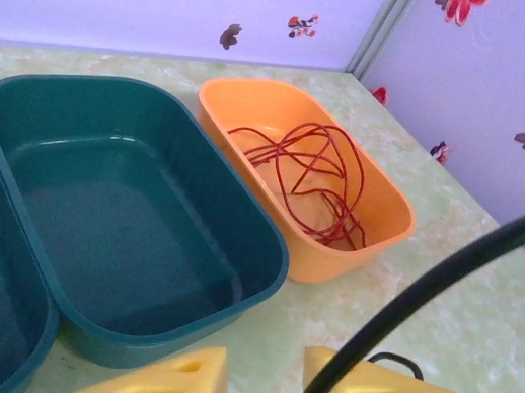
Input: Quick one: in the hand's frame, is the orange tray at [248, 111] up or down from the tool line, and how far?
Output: Down by 50 mm
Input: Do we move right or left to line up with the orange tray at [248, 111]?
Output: Left
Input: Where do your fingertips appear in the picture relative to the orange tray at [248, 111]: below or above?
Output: Below
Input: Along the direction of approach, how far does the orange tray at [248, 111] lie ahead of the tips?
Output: About 410 mm
